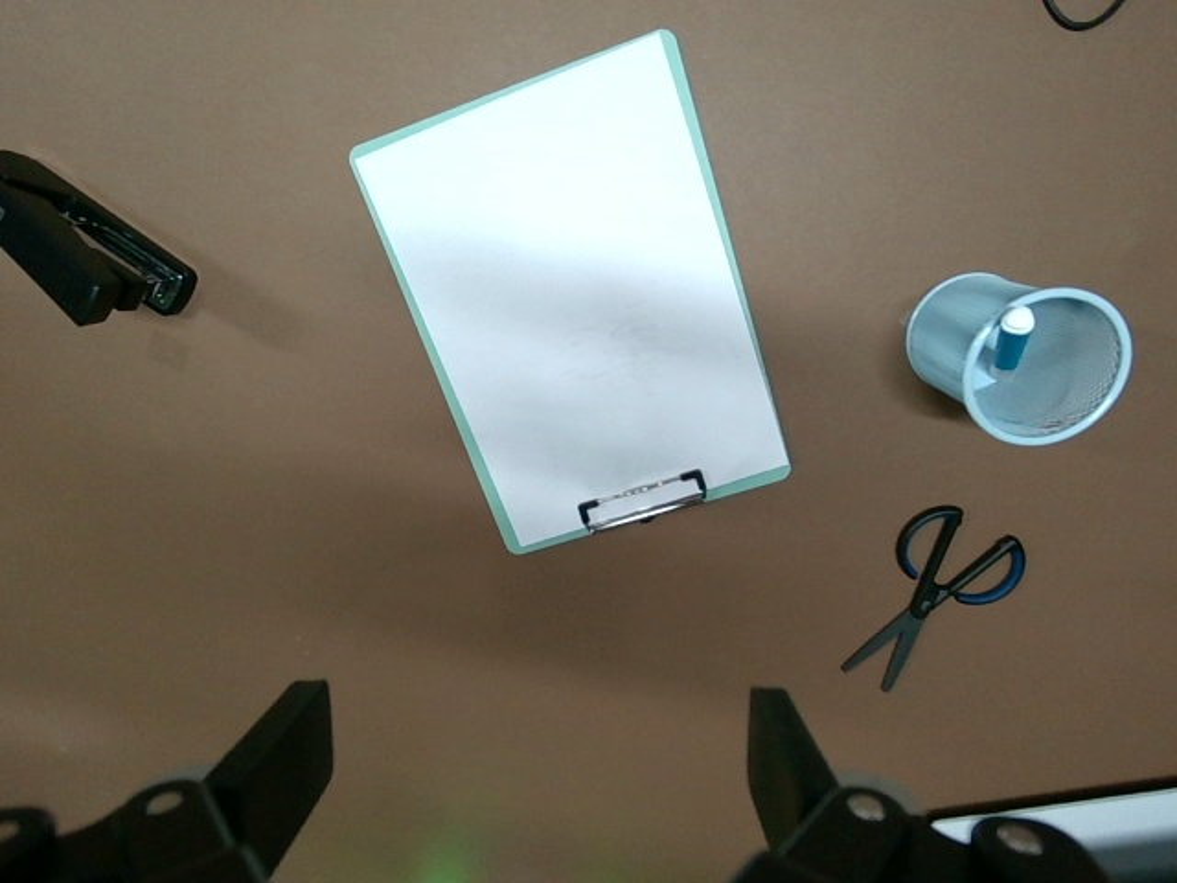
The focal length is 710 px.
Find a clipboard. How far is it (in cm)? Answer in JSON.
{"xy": [548, 216], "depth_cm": 47.3}
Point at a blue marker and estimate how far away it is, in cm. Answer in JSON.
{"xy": [1019, 317], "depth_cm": 36.7}
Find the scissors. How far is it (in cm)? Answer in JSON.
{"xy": [929, 593], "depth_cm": 54.2}
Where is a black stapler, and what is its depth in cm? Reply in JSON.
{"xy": [92, 262], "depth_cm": 42.9}
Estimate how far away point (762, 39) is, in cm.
43.6
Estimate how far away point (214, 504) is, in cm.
55.7
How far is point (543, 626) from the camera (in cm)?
57.5
